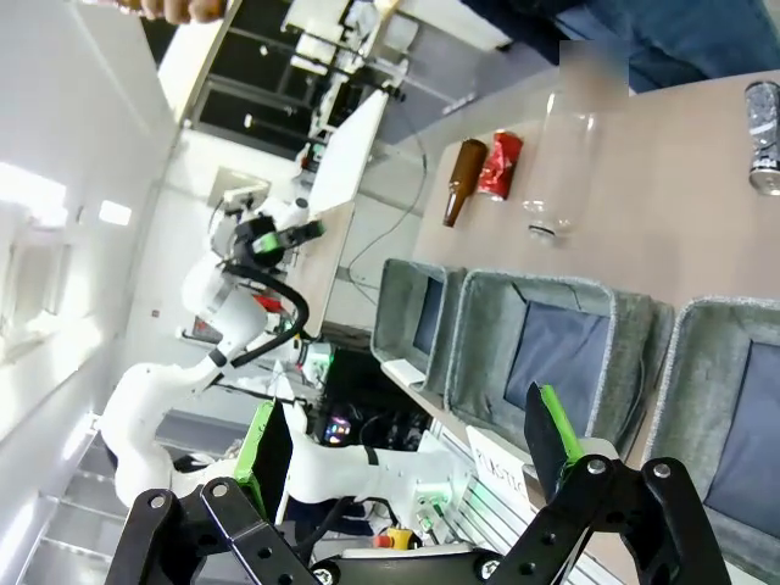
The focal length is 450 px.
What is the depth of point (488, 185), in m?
0.791
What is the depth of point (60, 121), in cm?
210.2
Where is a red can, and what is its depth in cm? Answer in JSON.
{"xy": [500, 165], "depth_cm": 77.4}
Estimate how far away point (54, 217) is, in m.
2.433
